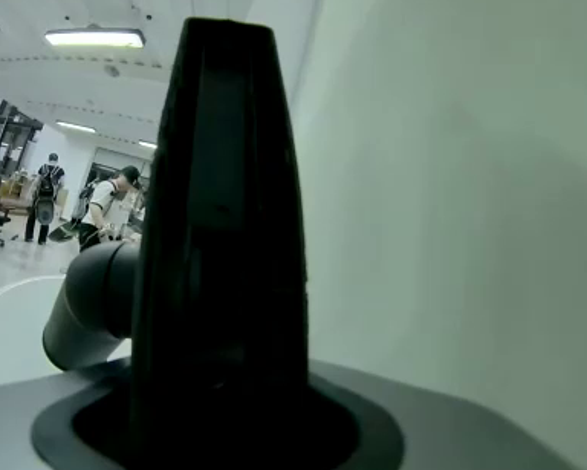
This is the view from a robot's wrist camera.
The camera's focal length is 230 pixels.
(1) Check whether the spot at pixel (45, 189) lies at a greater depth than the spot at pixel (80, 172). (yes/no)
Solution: No.
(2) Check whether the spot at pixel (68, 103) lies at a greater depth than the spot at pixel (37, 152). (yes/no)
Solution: No.
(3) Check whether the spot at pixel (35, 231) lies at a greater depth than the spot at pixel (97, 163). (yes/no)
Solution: No.
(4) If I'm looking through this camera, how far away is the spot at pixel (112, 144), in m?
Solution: 4.37
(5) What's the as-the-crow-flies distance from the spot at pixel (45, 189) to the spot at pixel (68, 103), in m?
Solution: 2.55
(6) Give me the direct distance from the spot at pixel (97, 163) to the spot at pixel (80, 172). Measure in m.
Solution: 0.57
